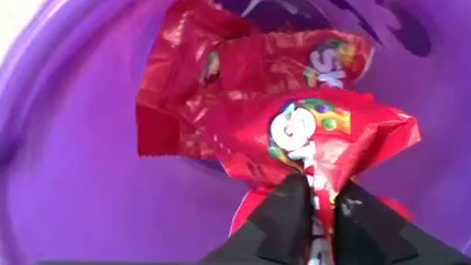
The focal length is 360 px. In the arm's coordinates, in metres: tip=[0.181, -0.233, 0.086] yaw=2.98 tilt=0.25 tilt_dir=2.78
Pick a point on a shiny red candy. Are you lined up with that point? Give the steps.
Shiny red candy: pixel (313, 140)
Spot straight below the gripper: (263, 100)
Offset right in the picture ≈ -0.006 m (as if seen from straight overhead; perspective puts the point's pixel right of the landing spot)
Offset up in the picture ≈ 0.021 m (as if seen from straight overhead; perspective puts the point's pixel below the landing spot)
Picture right, in the arm's axes = (cos(yaw), sin(yaw)) = (cos(2.98), sin(2.98)) = (-0.987, 0.161)
Picture up, in the arm's axes = (-sin(yaw), cos(yaw)) = (-0.161, -0.987)
Move = offset right * picture right + offset up * picture up = -0.006 * (-0.987, 0.161) + 0.021 * (-0.161, -0.987) = (0.003, -0.022) m
Goal = tip + move = (0.181, -0.233) + (0.003, -0.022) = (0.184, -0.255) m
Length of the move = sqrt(0.003^2 + (-0.022)^2) = 0.022 m
Lined up (within 0.02 m)? 0.022 >= 0.02, so no
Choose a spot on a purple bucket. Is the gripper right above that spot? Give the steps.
Purple bucket: pixel (65, 195)
Spot straight below the gripper: (263, 100)
Offset right in the picture ≈ -0.070 m
Offset up in the picture ≈ 0.009 m (as if seen from straight overhead; perspective puts the point's pixel below the landing spot)
Picture right, in the arm's axes = (cos(yaw), sin(yaw)) = (cos(2.98), sin(2.98)) = (-0.987, 0.161)
Picture up, in the arm's axes = (-sin(yaw), cos(yaw)) = (-0.161, -0.987)
Move = offset right * picture right + offset up * picture up = -0.070 * (-0.987, 0.161) + 0.009 * (-0.161, -0.987) = (0.068, -0.020) m
Goal = tip + move = (0.181, -0.233) + (0.068, -0.020) = (0.249, -0.253) m
Length of the move = sqrt(0.068^2 + (-0.020)^2) = 0.071 m
Lined up (within 0.02 m)? 0.071 >= 0.02, so no
